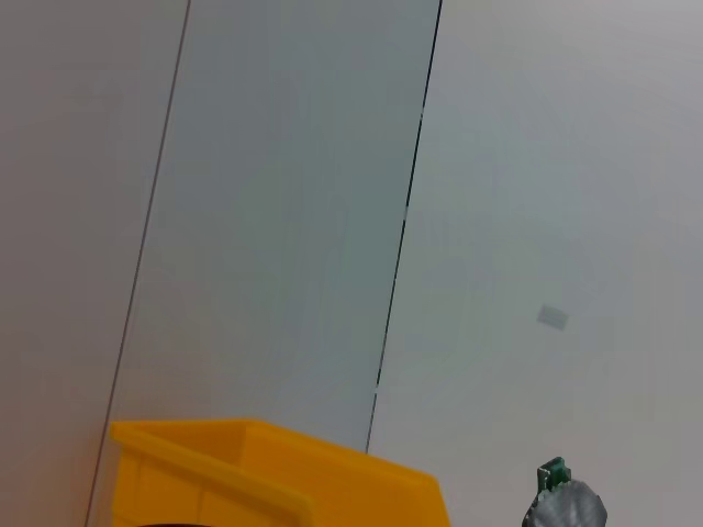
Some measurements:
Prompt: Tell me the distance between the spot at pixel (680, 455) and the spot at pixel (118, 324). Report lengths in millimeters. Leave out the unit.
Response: 554

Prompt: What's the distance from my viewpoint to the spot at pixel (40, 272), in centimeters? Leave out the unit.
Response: 43.6

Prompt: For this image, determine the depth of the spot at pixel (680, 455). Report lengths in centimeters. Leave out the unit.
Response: 67.5

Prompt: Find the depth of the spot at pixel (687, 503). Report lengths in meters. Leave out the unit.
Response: 0.667

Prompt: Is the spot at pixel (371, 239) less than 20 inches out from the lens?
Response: No.

